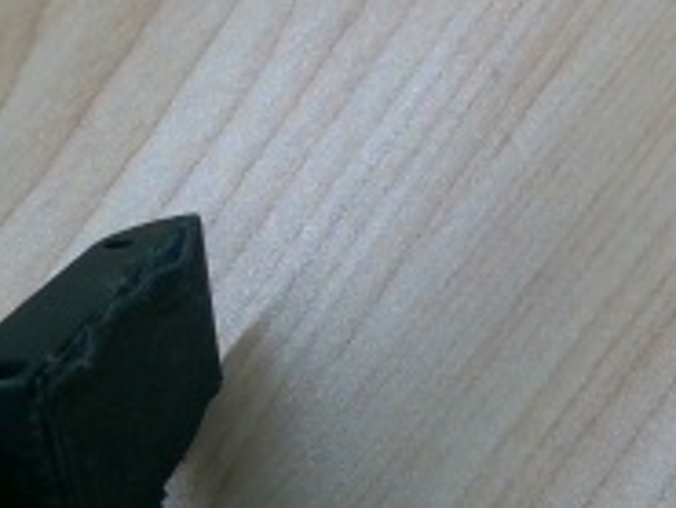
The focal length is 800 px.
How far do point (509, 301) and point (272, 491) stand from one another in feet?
0.128

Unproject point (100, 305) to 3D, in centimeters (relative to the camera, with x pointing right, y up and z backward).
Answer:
(-2.1, -0.5, -7.6)

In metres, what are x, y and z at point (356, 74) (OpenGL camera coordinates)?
(0.003, 0.028, -0.125)

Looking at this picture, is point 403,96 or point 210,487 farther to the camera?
point 403,96

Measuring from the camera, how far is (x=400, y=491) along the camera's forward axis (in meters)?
0.097

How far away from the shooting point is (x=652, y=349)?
3.90 inches

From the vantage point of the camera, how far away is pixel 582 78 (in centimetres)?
11.9

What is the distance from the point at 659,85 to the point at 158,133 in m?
0.076

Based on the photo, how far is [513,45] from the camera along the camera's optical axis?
124 mm

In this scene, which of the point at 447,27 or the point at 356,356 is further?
the point at 447,27

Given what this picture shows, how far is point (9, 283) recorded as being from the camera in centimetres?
11.7

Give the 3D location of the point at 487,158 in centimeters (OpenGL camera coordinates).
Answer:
(2.2, 1.4, -11.5)

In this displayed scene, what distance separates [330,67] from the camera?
0.126m

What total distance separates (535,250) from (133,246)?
0.052 meters

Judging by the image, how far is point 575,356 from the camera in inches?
3.95

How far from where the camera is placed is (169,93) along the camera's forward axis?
0.128 m

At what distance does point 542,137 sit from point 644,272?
0.084 feet

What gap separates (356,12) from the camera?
13.0 centimetres

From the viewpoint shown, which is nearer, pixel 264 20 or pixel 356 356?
pixel 356 356

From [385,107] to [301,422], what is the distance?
0.161ft
